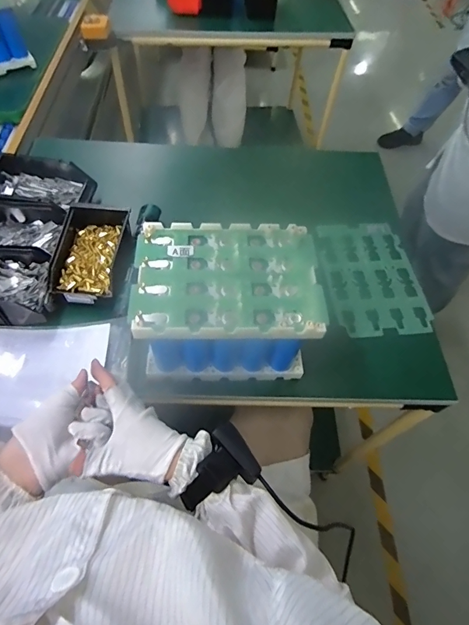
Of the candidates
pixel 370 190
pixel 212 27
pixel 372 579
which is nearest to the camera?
pixel 370 190

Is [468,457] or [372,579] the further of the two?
[468,457]

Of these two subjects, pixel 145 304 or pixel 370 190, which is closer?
pixel 145 304

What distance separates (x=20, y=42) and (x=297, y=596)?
3.852ft

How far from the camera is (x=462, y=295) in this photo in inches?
86.10

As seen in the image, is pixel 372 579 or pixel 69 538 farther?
pixel 372 579

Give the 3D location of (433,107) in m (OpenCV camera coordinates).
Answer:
(0.975, -1.010, 1.889)

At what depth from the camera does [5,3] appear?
0.821 metres

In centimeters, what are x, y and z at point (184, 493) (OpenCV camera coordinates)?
(-5.2, 18.4, 40.3)

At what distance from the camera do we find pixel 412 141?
2.056 meters

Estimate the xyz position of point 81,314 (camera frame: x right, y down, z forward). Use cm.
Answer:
(-24.8, 0.3, 62.4)

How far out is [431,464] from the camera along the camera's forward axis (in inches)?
60.22

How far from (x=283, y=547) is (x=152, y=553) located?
13.2 cm

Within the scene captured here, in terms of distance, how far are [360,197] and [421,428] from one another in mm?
1192

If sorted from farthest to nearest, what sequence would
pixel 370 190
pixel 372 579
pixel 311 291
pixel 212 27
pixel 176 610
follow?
pixel 212 27 → pixel 372 579 → pixel 370 190 → pixel 311 291 → pixel 176 610

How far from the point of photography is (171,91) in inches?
75.34

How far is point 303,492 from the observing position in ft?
2.021

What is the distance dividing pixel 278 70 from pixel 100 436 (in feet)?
8.407

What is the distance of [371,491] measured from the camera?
1165mm

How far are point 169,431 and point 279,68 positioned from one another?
2542 mm

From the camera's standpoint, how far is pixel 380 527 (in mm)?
1184

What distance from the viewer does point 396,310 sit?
680 millimetres

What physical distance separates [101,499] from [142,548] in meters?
0.063
